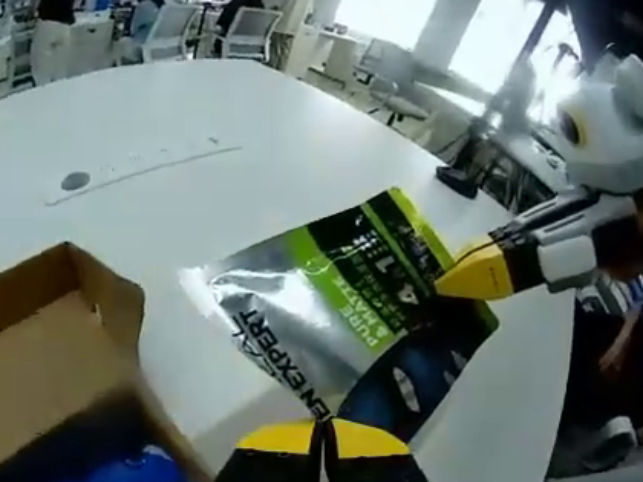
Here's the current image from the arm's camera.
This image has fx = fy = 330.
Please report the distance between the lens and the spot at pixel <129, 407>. 11 centimeters
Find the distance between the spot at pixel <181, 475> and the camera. 11 centimeters
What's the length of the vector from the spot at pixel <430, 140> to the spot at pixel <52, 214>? 211 centimeters
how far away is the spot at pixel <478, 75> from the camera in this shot 340 centimeters
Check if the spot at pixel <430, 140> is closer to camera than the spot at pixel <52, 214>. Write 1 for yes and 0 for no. 0
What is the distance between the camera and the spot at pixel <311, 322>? 14 centimeters
